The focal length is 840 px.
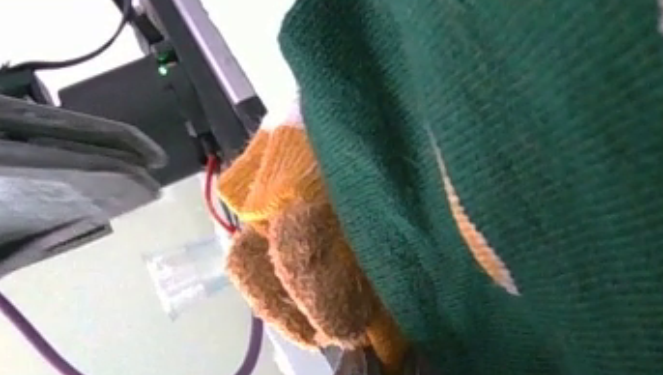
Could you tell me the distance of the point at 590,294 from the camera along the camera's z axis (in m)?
0.087

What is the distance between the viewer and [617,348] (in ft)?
0.287

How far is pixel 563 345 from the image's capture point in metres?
0.097

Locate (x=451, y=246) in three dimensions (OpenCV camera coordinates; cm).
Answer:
(1.6, 0.8, 10.9)

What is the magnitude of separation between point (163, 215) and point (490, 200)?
3.260ft

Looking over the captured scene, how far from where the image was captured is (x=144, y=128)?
1.353 ft

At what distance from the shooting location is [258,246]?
0.142 m

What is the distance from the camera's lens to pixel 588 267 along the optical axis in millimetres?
85

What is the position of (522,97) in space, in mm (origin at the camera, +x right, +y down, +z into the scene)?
(19, -9, 81)

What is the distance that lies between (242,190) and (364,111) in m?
0.040

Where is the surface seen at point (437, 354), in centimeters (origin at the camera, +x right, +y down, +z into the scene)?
(1.6, 2.5, 12.4)

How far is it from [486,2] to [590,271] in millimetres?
30

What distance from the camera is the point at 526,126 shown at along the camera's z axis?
0.271 ft

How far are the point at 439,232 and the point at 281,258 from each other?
0.030 m

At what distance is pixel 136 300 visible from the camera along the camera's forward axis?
44.74 inches

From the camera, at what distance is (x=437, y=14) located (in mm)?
86
